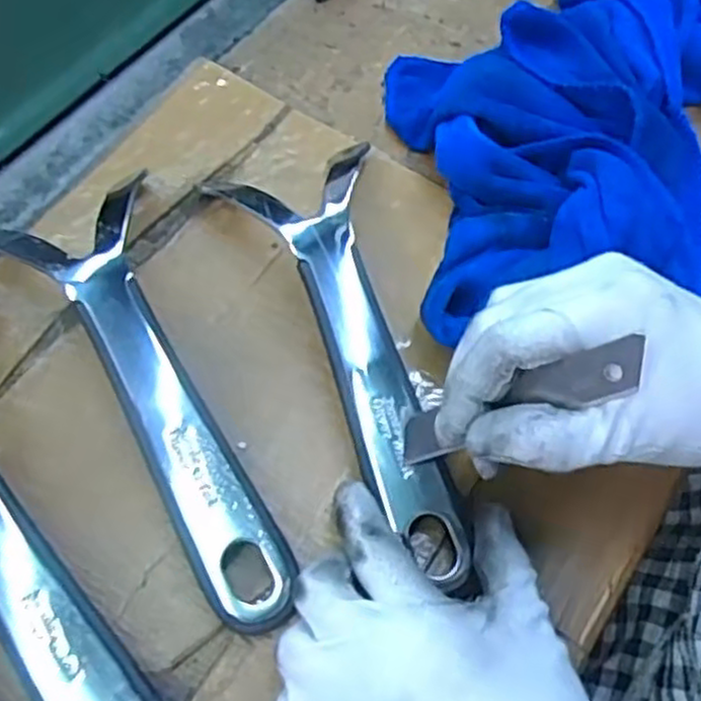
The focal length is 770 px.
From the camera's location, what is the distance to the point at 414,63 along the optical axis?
1.400 ft

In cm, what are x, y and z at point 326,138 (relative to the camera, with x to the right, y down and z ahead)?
(-1.3, -11.2, 40.7)

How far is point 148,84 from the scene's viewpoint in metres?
0.418

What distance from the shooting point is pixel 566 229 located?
32.4cm

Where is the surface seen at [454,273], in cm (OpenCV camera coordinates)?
(4.6, -3.4, 33.6)

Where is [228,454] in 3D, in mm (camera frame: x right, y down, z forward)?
(-49, 42, 310)

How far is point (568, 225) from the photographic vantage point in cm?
32.5

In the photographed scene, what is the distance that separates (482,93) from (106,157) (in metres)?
0.192

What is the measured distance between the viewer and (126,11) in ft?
1.848

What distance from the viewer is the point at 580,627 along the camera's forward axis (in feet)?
1.005

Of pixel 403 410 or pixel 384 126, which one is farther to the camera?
pixel 384 126

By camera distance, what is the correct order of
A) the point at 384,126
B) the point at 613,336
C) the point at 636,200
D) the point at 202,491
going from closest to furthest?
the point at 613,336 < the point at 202,491 < the point at 636,200 < the point at 384,126

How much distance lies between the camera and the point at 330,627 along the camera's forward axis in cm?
26.0

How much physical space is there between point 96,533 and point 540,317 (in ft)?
0.631

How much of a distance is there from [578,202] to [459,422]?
0.409 ft

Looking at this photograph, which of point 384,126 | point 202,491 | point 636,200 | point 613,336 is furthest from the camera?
point 384,126

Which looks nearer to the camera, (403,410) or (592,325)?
(592,325)

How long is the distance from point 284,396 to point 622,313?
15.6 cm

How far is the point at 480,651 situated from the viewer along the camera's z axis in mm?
246

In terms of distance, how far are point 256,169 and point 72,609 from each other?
0.226 m

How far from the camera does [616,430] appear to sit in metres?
0.253

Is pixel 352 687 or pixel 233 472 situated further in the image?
pixel 233 472

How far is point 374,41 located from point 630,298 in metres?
0.264
